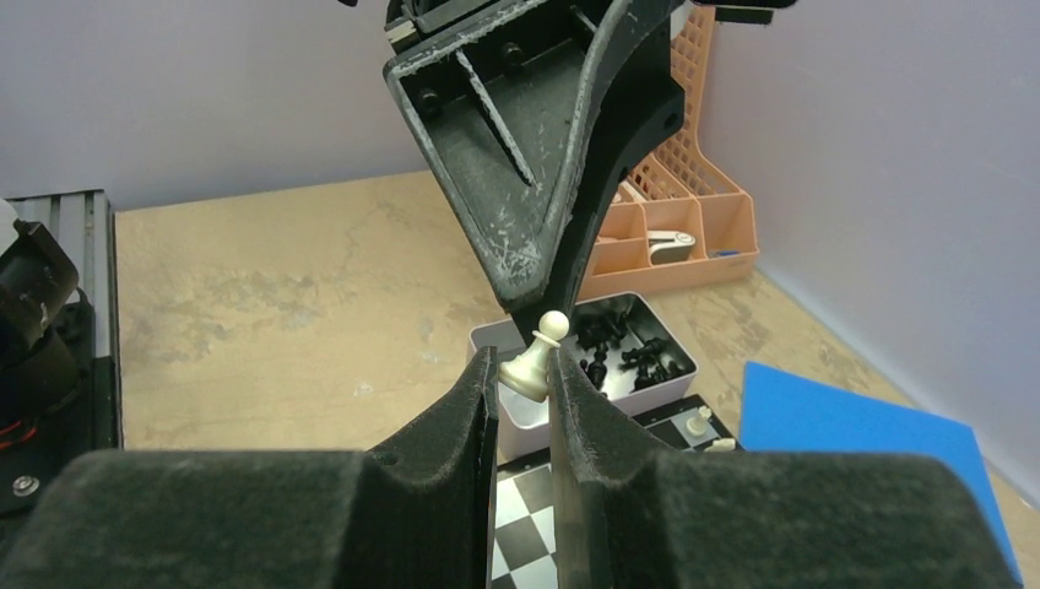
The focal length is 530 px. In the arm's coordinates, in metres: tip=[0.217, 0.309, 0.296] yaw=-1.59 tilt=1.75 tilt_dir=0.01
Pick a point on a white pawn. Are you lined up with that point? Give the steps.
White pawn: pixel (525, 371)
Spot straight below the gripper: below the image
Gap right in the image ≈ 0.000 m
Gap up in the image ≈ -0.009 m (as if seen from straight overhead; perspective puts the point's pixel above the landing spot)
Image right, in the arm's axes = (cos(yaw), sin(yaw)) = (cos(-1.59), sin(-1.59)) = (-0.019, -1.000)
Image up, in the arm's axes = (-sin(yaw), cos(yaw)) = (1.000, -0.019)
Move = gap right · image right + gap up · image up = 0.000 · (-0.019, -1.000) + (-0.009) · (1.000, -0.019) = (-0.009, 0.000) m
Goal = tip + move = (0.217, 0.309) + (-0.009, 0.000) = (0.208, 0.309) m
Distance to move = √((-0.009)² + 0.000²) = 0.009 m
Lined up (within 0.02 m)? 0.009 < 0.02, so yes
